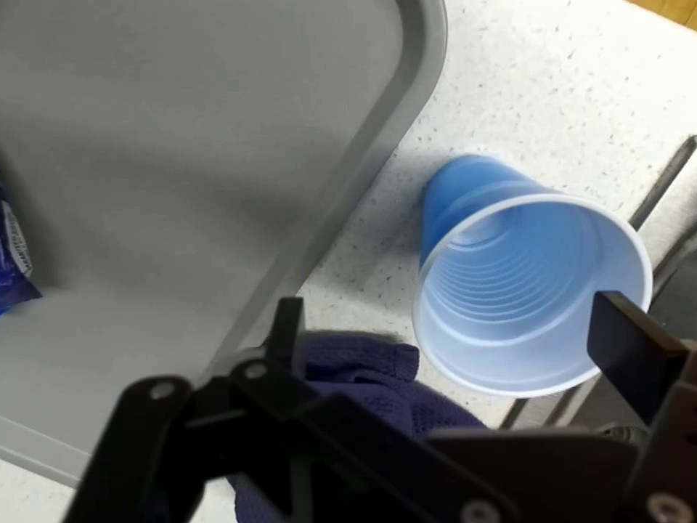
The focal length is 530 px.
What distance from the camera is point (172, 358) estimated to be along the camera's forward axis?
35.6cm

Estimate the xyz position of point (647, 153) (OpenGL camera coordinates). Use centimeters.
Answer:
(17.0, 6.1, -30.0)

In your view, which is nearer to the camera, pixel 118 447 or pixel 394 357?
pixel 118 447

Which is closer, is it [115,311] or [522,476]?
[522,476]

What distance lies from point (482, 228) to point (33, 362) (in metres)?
0.307

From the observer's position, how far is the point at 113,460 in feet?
0.286

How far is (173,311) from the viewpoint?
341mm

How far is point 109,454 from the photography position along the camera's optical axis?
0.291 ft

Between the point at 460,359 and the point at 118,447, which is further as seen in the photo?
the point at 460,359

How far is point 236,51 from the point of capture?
27.5cm

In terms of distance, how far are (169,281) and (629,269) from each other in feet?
0.836

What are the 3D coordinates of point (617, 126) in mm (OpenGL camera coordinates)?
(149, 75, -294)

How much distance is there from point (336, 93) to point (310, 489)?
0.757 feet

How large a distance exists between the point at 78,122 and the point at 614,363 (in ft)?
0.933

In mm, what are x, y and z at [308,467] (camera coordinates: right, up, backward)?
(-7, -36, -93)

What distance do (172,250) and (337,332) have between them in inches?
4.59

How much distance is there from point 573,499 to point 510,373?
0.162m

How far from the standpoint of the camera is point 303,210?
0.312 meters

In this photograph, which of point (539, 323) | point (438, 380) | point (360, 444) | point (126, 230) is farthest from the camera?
point (438, 380)

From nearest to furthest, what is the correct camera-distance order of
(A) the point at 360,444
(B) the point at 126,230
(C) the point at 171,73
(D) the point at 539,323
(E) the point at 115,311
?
(A) the point at 360,444 → (D) the point at 539,323 → (C) the point at 171,73 → (B) the point at 126,230 → (E) the point at 115,311

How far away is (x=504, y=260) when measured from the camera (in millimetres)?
296

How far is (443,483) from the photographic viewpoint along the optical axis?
2.95 inches

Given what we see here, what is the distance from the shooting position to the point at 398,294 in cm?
33.9
